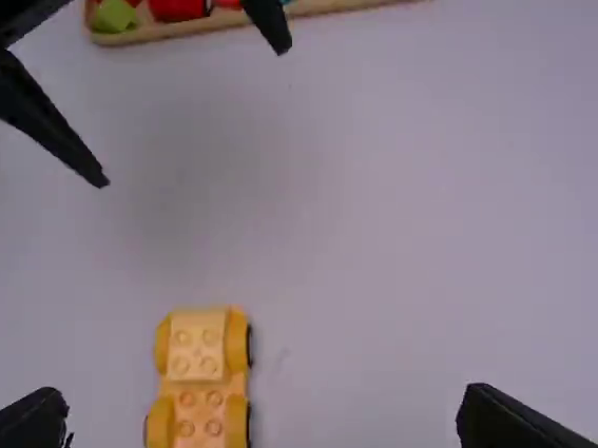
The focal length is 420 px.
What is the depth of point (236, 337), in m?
0.246
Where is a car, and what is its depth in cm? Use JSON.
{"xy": [199, 391], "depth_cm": 23.8}
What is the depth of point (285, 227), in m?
0.311
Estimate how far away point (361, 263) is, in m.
0.294
